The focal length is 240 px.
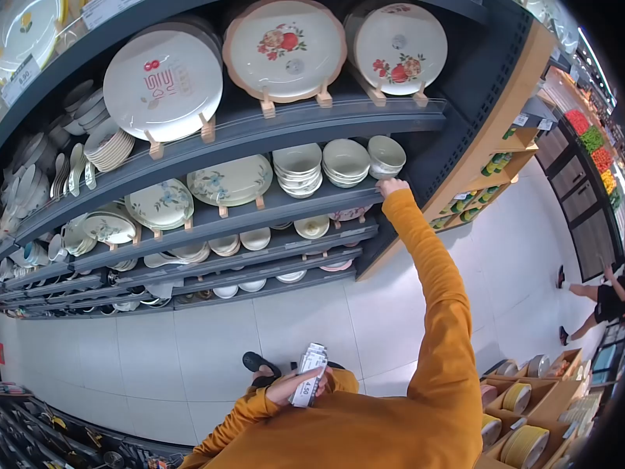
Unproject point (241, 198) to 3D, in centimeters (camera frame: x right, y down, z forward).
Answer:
(-19.2, -9.9, 62.7)

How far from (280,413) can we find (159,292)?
3.343ft

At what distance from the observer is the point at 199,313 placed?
4.539 ft

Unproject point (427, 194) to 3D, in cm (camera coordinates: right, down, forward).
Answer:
(32.0, -11.1, 60.1)

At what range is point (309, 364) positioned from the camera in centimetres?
41.3

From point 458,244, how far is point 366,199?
1.500 metres

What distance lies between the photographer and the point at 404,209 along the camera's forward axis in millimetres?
534

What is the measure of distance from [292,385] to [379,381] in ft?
4.136

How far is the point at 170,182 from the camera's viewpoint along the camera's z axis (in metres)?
0.522

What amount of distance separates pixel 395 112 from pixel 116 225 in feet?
2.649

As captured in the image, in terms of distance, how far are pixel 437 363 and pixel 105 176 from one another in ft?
2.058

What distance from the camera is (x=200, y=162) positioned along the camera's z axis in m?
0.381

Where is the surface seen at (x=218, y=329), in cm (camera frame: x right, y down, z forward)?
(-59.6, 62.1, 138.9)

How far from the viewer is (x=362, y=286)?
156.6cm

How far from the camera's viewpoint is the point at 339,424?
0.812 ft

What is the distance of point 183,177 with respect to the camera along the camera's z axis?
50.1cm

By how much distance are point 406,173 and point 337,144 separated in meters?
0.230

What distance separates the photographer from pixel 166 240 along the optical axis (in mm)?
616
